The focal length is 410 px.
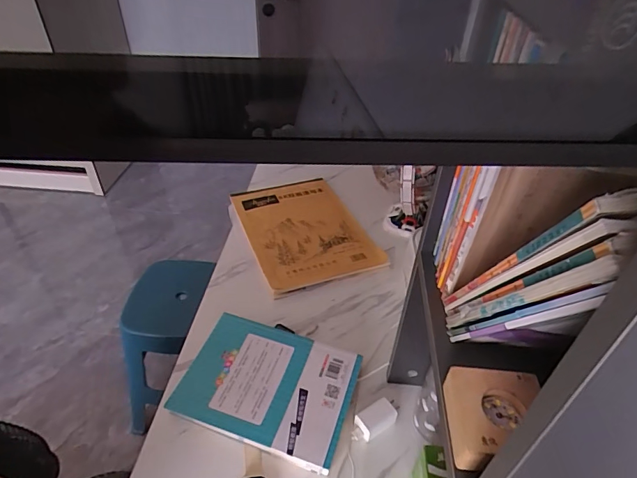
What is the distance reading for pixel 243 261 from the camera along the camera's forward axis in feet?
2.898

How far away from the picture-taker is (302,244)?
0.939 metres

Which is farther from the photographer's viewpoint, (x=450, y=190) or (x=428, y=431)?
(x=428, y=431)

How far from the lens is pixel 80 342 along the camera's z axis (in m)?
1.641

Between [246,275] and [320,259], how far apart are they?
0.161 meters

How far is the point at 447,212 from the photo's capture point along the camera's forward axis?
17.36 inches

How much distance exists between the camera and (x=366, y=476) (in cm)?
57.1

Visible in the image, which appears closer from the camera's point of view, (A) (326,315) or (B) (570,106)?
(B) (570,106)

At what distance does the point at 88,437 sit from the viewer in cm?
134.7

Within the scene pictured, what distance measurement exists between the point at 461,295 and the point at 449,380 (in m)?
0.078

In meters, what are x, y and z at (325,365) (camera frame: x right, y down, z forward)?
(0.011, 0.202, 0.663)

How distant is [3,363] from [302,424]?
153.3cm

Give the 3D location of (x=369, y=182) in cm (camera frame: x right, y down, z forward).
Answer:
(14.8, -16.4, 120.1)

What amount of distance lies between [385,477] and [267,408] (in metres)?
0.188

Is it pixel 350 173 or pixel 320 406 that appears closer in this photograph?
pixel 320 406

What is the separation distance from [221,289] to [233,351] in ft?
0.630

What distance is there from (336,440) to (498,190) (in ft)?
1.362

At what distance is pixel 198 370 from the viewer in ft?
2.154

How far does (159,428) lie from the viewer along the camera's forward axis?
0.613 metres

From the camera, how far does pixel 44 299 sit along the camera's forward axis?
1868 millimetres

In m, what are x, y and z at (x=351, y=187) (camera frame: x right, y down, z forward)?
(0.098, -0.152, 1.232)

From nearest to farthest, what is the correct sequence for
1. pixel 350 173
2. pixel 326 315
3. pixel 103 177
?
pixel 326 315, pixel 350 173, pixel 103 177

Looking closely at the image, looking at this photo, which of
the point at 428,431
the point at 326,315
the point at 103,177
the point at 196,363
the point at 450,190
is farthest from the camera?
the point at 103,177
